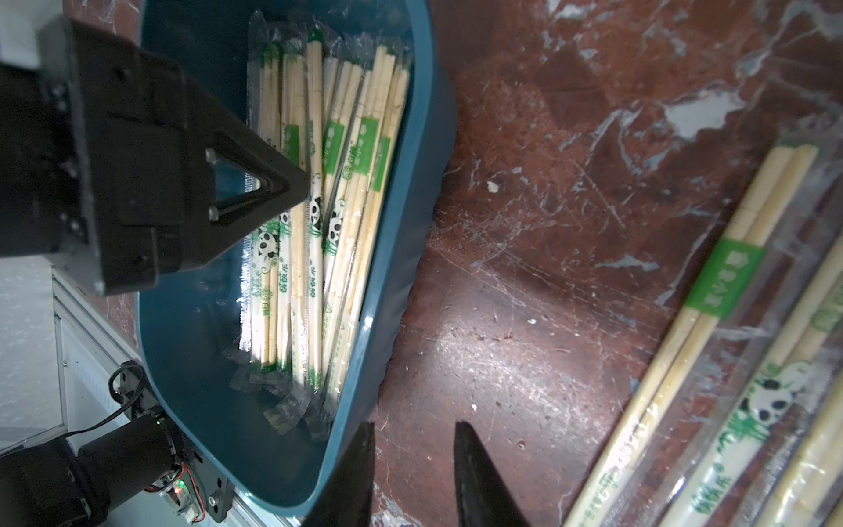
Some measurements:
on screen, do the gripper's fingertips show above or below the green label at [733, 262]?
below
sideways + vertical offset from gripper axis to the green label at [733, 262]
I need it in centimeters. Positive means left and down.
(-11.6, -4.1)
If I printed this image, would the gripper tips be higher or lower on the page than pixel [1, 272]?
lower
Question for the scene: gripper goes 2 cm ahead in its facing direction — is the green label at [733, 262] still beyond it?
yes
